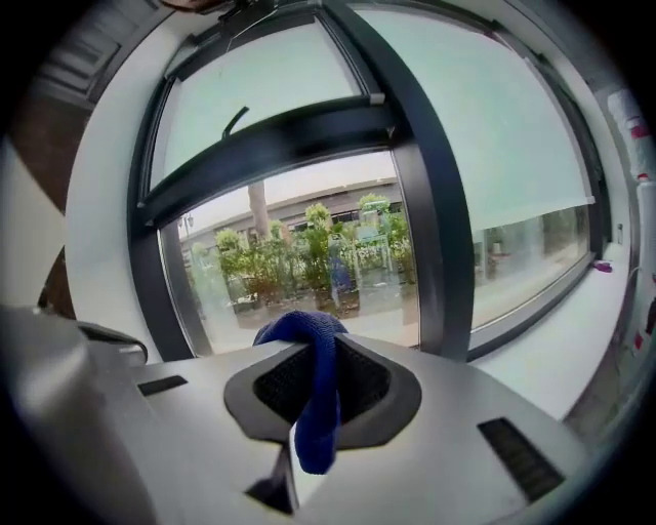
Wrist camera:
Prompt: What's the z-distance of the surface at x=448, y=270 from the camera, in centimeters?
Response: Roughly 24.9cm.

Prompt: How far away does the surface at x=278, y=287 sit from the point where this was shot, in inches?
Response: Roughly 18.2in.

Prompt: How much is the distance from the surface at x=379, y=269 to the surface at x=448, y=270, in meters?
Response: Roughly 0.177m.

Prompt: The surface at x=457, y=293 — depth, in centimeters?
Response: Roughly 24.8cm.

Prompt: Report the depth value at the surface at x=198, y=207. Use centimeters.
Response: Roughly 43.1cm.

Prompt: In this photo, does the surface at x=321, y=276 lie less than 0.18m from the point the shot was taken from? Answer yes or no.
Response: No.

